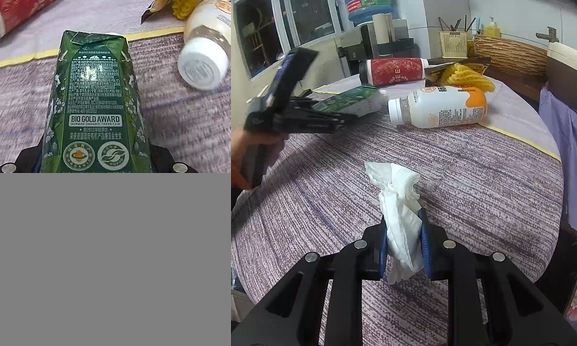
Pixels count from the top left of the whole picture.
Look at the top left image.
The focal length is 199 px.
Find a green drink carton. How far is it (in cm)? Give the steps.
Pixel: (94, 131)
Endpoints: (44, 130), (145, 130)
Span in pixels = 145 - 44 = 101 px
True span ≈ 4.5 cm
Distance from the camera = focal length × true span / span in pixels = 199 × 4.5 / 101 = 8.9 cm
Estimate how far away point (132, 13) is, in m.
0.241
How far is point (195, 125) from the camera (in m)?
0.139
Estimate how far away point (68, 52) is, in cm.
11.7
